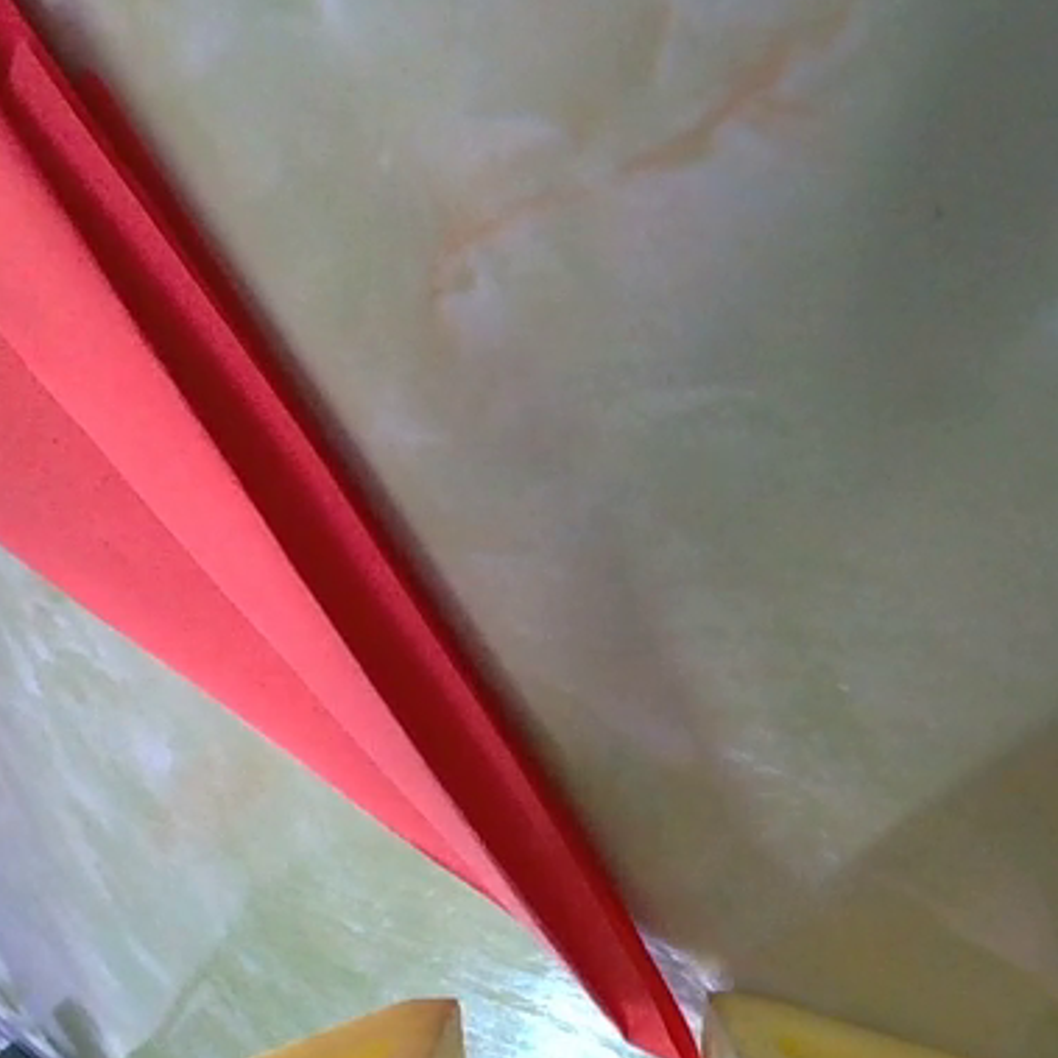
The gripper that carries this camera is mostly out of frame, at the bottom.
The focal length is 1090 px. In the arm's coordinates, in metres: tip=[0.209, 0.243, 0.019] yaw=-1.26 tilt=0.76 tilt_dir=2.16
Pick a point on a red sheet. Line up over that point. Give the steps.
Red sheet: at (68, 369)
Spot straight below the gripper: (624, 1000)
Offset right in the image ≈ -0.067 m
Offset up in the image ≈ 0.043 m
Image right, in the arm's axes = (cos(yaw), sin(yaw)) = (cos(-1.26), sin(-1.26)) = (0.306, -0.952)
Image up, in the arm's axes = (-sin(yaw), cos(yaw)) = (0.952, 0.306)
Move = offset right × image right + offset up × image up = -0.067 × (0.306, -0.952) + 0.043 × (0.952, 0.306) = (0.020, 0.077) m
Target = tip + move = (0.209, 0.243) + (0.020, 0.077) = (0.229, 0.320) m
Distance to move = √(0.020² + 0.077²) = 0.080 m
Lined up already (within 0.02 m)? 0.080 ≥ 0.02, so no
